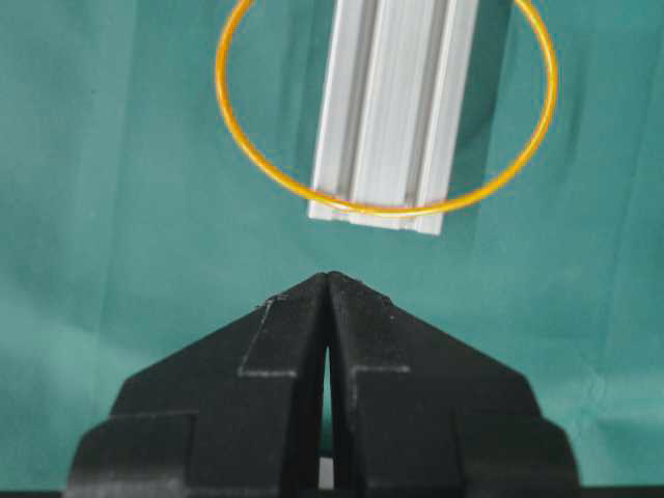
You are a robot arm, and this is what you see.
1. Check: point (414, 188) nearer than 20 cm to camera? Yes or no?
no
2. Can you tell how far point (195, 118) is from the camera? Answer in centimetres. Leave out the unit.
32
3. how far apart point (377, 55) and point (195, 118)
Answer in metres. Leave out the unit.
0.09
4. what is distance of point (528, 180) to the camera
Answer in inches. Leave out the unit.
13
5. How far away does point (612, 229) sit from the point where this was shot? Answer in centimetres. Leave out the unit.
34
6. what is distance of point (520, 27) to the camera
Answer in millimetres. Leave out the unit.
315
